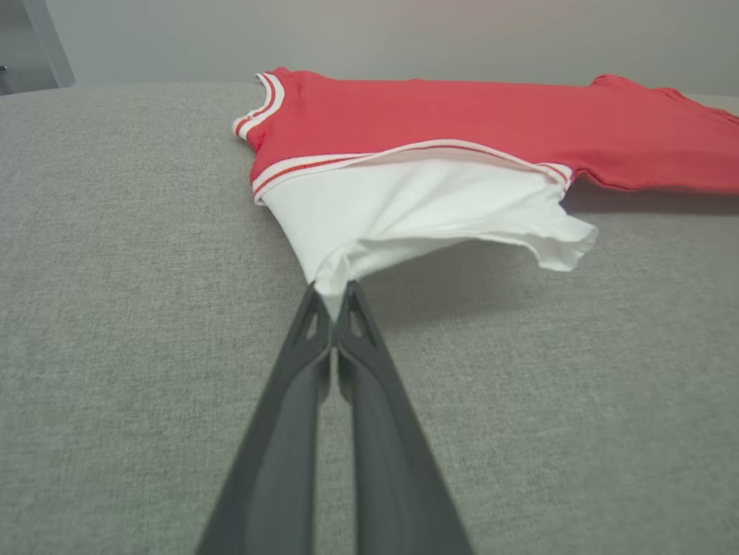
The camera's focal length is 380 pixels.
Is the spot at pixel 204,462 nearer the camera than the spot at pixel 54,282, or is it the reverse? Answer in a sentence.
The spot at pixel 204,462 is closest.
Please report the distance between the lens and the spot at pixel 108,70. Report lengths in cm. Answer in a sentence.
It's 41.3 centimetres away.
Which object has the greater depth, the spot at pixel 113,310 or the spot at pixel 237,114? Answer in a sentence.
It's the spot at pixel 237,114.
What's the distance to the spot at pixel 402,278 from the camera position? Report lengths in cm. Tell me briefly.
About 18.0 centimetres from the camera.
